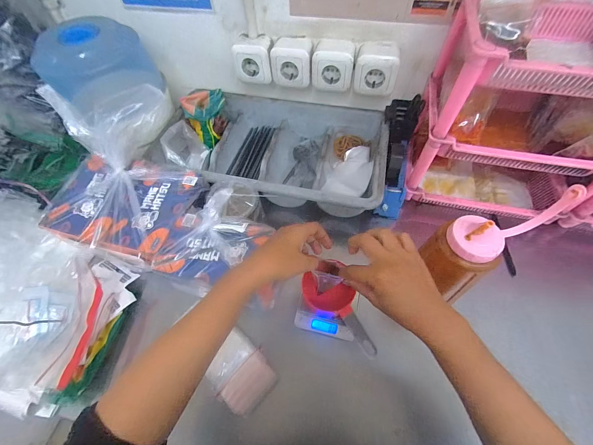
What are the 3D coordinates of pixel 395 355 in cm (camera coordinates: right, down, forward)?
(16.8, 22.6, 45.9)

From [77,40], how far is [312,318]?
26.11 inches

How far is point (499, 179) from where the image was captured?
0.61 m

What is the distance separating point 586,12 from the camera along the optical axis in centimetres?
39.7

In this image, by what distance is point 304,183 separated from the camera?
23.23 inches

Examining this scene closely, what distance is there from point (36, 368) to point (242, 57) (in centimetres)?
64.1

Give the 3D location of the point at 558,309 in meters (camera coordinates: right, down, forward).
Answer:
(0.466, 0.155, 0.482)

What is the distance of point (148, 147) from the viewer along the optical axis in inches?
22.61

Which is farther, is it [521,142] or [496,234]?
[521,142]

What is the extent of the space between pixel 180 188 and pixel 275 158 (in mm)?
218

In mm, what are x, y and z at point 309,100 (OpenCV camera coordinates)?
(31, -290, 645)

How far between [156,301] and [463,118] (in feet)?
2.29

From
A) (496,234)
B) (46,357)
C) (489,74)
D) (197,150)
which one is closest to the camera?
(496,234)

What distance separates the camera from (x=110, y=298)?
1.560 feet

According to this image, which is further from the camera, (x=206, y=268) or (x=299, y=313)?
(x=299, y=313)

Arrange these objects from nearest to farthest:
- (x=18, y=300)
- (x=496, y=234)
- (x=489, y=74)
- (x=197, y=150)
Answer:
(x=496, y=234)
(x=489, y=74)
(x=18, y=300)
(x=197, y=150)

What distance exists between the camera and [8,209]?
1.641 feet

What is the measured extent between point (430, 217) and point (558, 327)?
28.3cm

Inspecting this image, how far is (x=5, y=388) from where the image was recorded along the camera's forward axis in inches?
15.93

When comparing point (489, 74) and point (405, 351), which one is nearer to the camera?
point (489, 74)

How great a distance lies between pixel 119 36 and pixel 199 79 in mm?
197

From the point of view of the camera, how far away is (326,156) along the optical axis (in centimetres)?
62.1

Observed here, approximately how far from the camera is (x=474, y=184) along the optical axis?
604 mm
